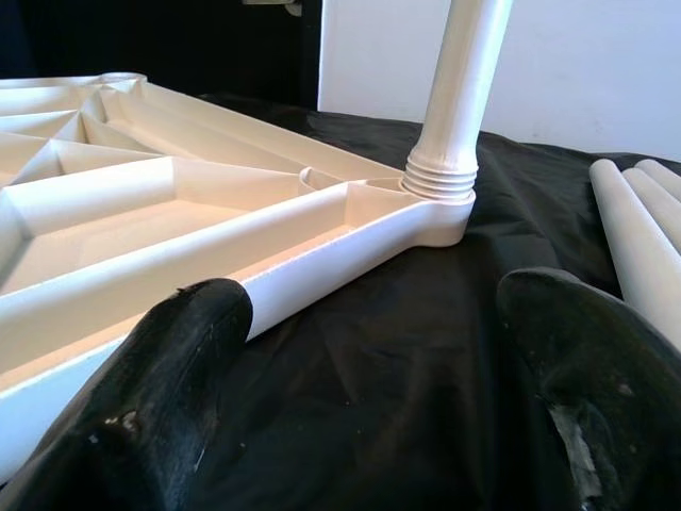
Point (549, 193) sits 42.2 centimetres from the camera.
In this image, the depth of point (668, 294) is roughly 20.7 centimetres.
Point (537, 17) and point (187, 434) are 70.1 centimetres apart.
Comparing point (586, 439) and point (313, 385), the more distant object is point (313, 385).
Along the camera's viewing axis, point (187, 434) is 6.9 centimetres out.
